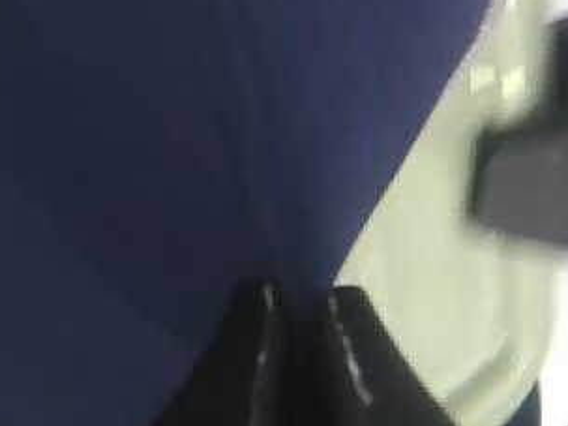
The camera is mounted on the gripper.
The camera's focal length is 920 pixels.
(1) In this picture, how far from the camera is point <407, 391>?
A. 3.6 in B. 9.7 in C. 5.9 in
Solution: A.
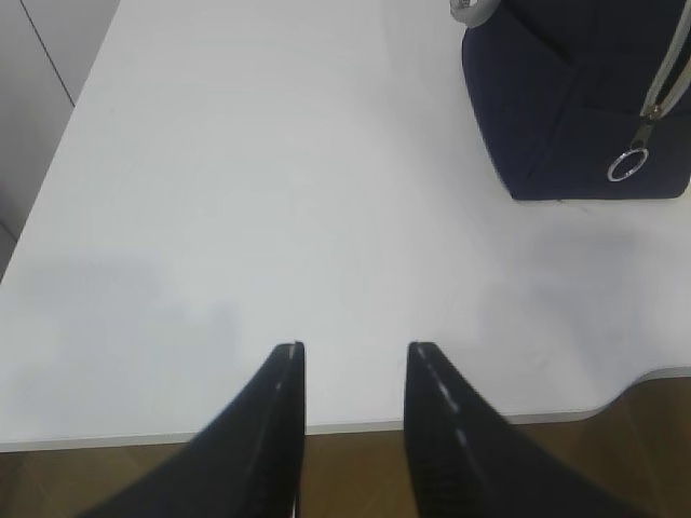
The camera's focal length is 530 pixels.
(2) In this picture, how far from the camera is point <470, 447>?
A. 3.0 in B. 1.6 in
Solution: A.
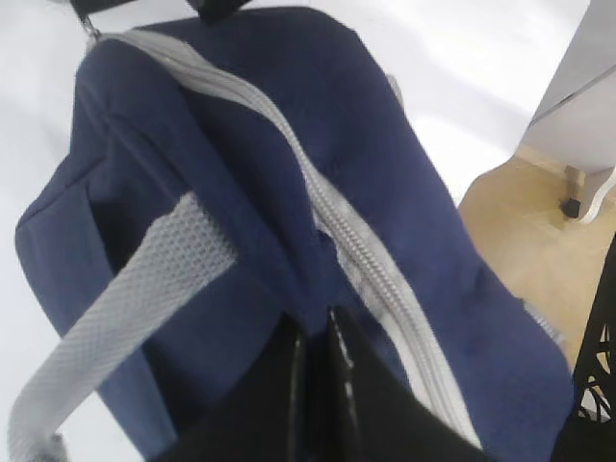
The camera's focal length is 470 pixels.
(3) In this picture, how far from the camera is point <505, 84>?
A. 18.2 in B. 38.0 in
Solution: A.
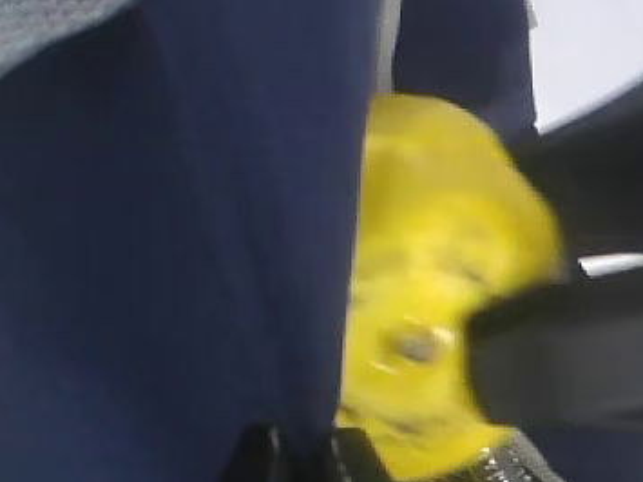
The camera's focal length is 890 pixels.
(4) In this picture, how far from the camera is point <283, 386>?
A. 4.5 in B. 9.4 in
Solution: A.
